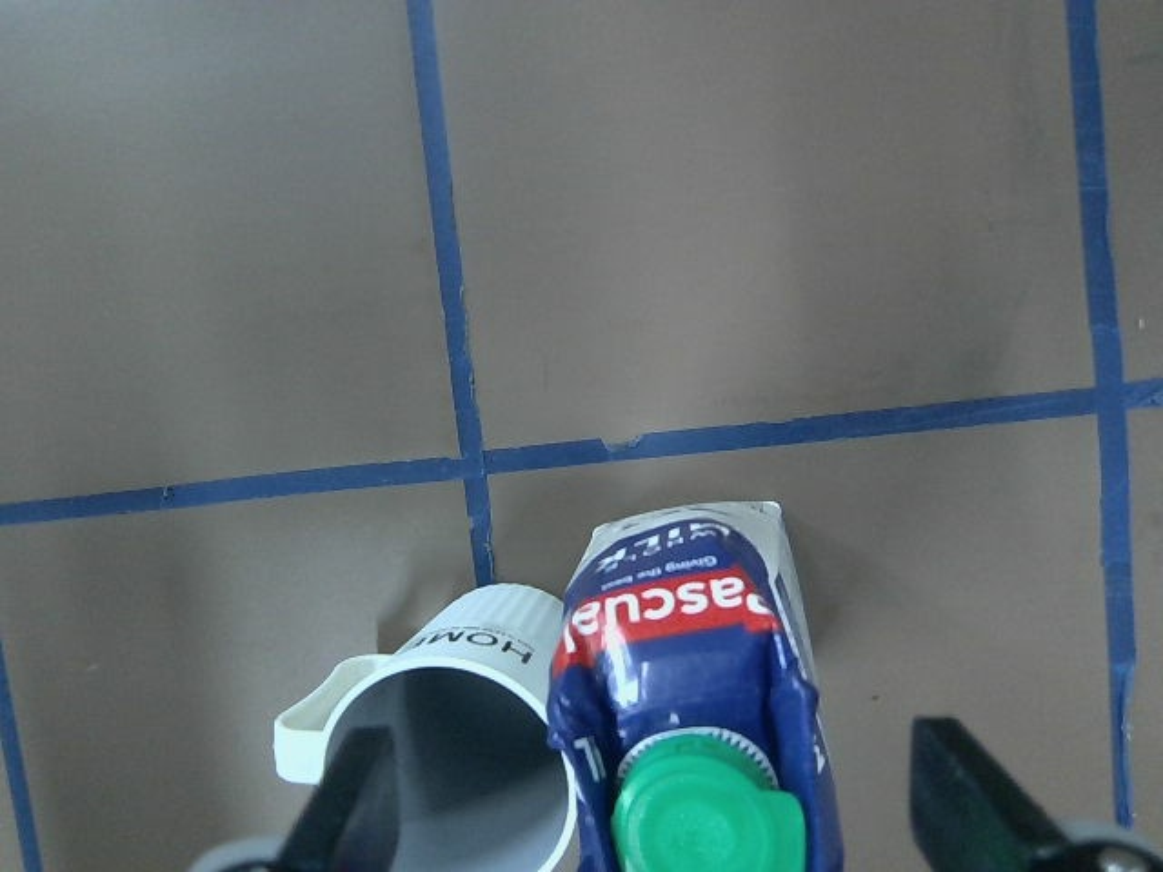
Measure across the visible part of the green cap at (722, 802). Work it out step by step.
True size ≈ 3.3 cm
Opposite edges: (616, 802), (798, 802)
Apparent size = 798 - 616 = 182 px
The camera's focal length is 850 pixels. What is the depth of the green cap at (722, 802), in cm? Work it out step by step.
Depth = focal length · true size / apparent size = 850 · 3.3 / 182 = 15.4 cm
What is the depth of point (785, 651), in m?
0.166
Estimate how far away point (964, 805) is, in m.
0.124
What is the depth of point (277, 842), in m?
0.383
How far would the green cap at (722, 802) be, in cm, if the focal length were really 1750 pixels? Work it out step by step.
Depth = focal length · true size / apparent size = 1750 · 3.3 / 182 = 31.7 cm
